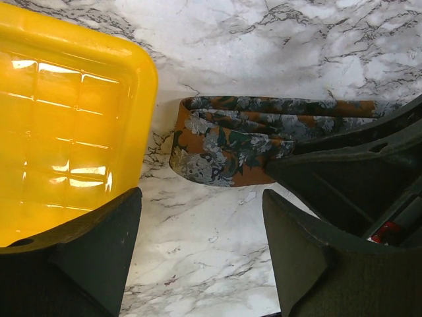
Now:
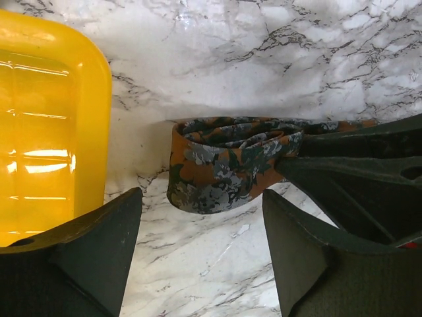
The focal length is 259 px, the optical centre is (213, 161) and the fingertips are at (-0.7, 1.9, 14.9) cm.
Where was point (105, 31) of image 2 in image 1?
[131, 5]
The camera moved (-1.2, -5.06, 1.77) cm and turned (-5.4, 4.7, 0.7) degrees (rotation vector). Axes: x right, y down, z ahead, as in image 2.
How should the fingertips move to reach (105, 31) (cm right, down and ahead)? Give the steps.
Same point in image 1: (131, 5)
Lens distortion: small
Without the rotation = (131, 5) rotated by (5.4, -4.7, -0.7) degrees = (98, -35)
Shift in y = -35 - 31 = -66 px
Pixels from centre = -35 - 161 = -196 px
Depth = (focal length * move down - pixels from centre * move ahead) / shift = (259 * (-5.06) - (-196) * 1.77) / (-66) = (-1310.54 - (-346.92)) / (-66) = -963.62 / (-66) = 14.6 cm
Right of the camera = (x - centre x) * depth / focal length = (105 - 213) * 14.6 / 259 = -6.1 cm
Down from the camera = (y - centre y) * depth / focal length = (31 - 161) * 14.6 / 259 = -7.3 cm
From the fingertips = (right, down, depth) - fingertips = (-6.1, -7.3, 14.6) - (-0.7, 1.9, 14.9) = (-5.4, -9.2, -0.3) cm
Would the fingertips close on that exact spot? no
